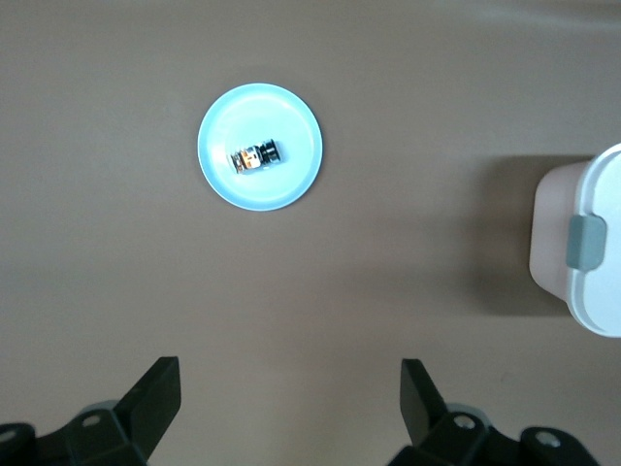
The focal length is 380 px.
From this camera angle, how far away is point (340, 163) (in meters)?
0.579

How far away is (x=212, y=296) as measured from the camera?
2.001 ft

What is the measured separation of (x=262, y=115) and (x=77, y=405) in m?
0.579

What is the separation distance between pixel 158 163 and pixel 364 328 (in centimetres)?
41.9

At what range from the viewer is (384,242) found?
1.957 feet

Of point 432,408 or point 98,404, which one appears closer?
point 432,408

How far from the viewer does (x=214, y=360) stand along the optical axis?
0.626 meters

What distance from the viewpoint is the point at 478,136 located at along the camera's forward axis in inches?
22.54

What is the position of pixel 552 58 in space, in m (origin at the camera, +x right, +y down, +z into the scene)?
(0.357, -0.266, 0.556)

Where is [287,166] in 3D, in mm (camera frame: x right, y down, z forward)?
(-40, -107, 573)

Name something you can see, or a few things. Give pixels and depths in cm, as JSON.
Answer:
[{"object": "switch", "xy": [257, 156], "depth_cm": 54.3}]

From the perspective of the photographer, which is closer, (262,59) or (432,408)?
(432,408)

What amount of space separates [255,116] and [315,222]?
18.4cm

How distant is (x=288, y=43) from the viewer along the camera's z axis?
0.554 m

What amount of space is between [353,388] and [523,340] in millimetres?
294

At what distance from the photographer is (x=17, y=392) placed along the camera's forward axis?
2.082 ft

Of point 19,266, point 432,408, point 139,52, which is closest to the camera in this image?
point 432,408

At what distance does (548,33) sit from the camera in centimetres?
55.2
